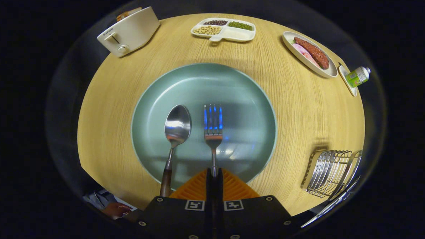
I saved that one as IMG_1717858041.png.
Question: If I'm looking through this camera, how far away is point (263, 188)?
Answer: 15.5cm.

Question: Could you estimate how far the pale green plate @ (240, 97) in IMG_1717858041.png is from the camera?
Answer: 17.5cm.

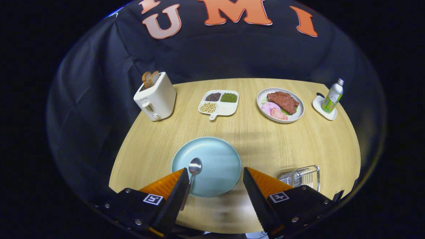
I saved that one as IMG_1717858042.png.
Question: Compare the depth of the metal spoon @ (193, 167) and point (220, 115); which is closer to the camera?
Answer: The metal spoon @ (193, 167).

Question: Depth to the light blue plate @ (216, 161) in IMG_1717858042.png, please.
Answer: 33.3cm.

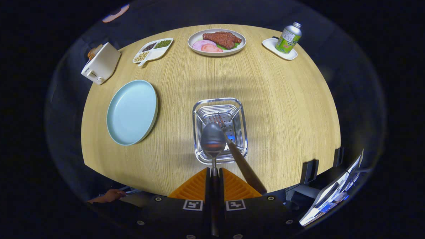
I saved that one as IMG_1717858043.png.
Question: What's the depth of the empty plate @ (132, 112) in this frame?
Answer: 29.1cm.

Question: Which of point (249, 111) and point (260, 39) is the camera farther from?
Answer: Point (260, 39).

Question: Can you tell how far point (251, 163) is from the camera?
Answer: 24.5cm.

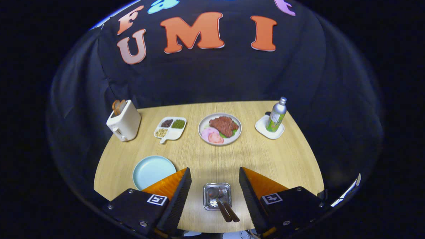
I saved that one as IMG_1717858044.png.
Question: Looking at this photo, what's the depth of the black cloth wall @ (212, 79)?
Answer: 71.5cm.

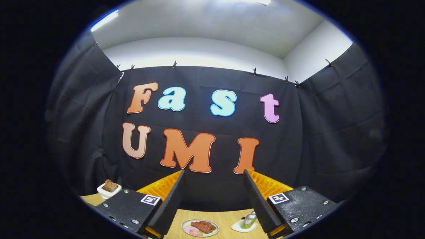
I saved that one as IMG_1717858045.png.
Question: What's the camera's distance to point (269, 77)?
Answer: 105.2cm.

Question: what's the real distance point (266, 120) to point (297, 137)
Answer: 36.4cm.

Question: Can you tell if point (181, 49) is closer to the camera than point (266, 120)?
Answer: Nope.

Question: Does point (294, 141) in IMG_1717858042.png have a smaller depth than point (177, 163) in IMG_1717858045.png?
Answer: Yep.

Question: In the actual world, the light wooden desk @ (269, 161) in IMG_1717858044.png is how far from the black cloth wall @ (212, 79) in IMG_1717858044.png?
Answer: 62.7cm.

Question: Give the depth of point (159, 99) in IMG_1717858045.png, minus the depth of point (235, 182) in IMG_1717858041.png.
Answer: 78.0cm.

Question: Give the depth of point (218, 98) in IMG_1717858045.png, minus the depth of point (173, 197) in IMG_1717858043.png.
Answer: 82.9cm.

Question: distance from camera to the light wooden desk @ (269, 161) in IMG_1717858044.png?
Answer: 40.4cm.

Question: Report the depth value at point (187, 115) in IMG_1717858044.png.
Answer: 72.2cm.

